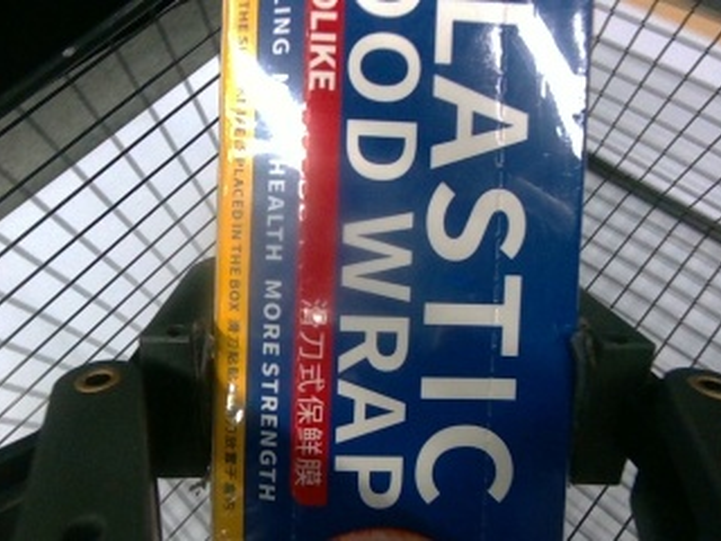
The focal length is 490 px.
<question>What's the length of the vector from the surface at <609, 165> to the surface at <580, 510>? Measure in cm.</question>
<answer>17.0</answer>
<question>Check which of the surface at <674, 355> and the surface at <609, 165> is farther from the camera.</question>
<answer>surface at <609, 165></answer>
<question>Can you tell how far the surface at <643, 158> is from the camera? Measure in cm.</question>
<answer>26.7</answer>
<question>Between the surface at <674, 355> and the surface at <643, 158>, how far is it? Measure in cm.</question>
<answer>10.4</answer>
